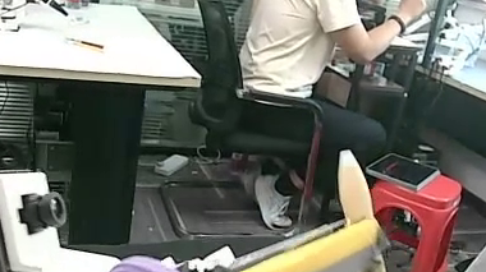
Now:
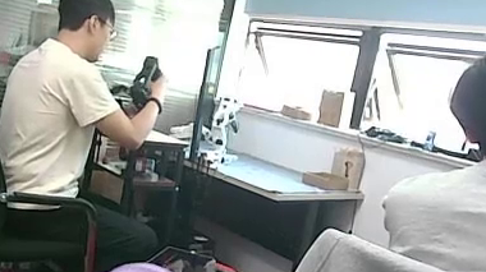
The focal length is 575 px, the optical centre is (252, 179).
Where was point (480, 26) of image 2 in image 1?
out of view
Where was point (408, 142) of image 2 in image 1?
out of view
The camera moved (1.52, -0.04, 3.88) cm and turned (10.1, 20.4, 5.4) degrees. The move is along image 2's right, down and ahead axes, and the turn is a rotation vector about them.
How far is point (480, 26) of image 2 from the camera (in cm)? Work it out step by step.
Same point in image 1: out of view, so can't triangulate
Estimated depth ≈ 241.1 cm
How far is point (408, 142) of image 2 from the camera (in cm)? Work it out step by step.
Same point in image 1: out of view, so can't triangulate
Estimated depth ≈ 270.9 cm
